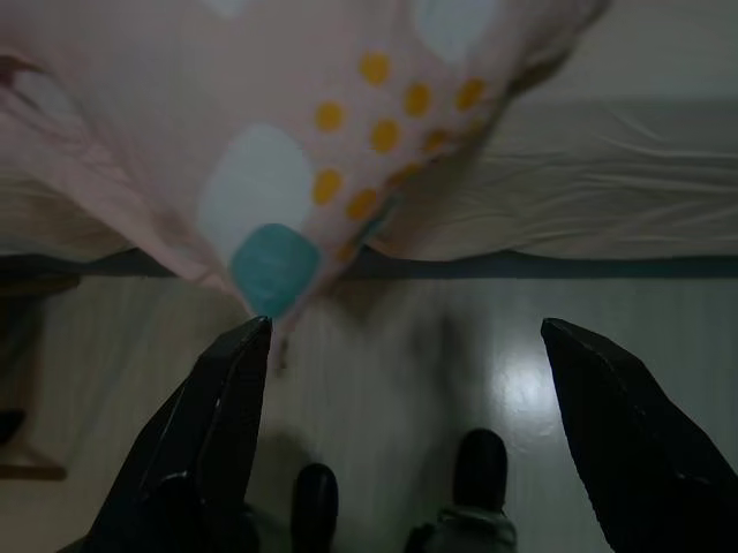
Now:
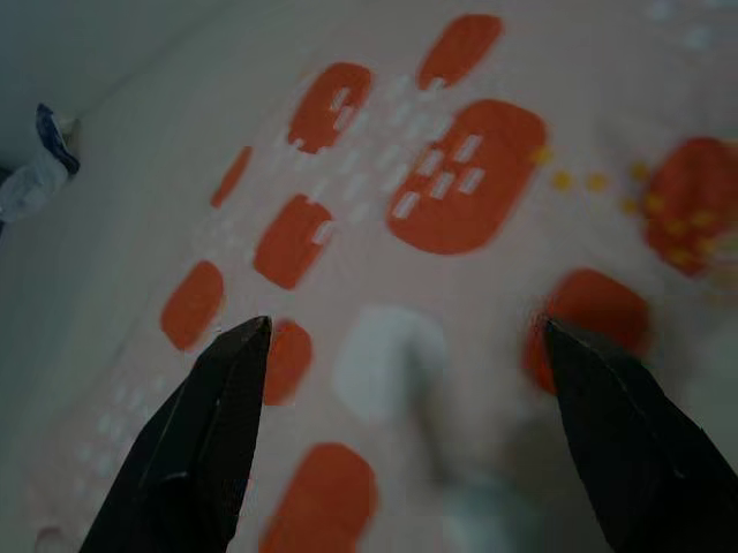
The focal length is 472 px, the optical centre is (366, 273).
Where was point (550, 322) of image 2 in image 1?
on the gripper
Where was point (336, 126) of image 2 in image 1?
out of view
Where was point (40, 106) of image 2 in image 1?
out of view
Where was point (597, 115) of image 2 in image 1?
out of view
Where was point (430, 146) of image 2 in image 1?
out of view
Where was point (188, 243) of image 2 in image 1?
out of view
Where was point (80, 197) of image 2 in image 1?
out of view
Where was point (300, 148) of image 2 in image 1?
out of view
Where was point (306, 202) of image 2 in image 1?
out of view
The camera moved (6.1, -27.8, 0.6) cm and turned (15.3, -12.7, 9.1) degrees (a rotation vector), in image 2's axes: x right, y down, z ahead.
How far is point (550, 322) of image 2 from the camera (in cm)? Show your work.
Same point in image 1: it moves with the camera, so can't triangulate
Estimated depth ≈ 11.1 cm
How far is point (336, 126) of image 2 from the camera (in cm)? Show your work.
Same point in image 1: out of view, so can't triangulate
Estimated depth ≈ 31.8 cm
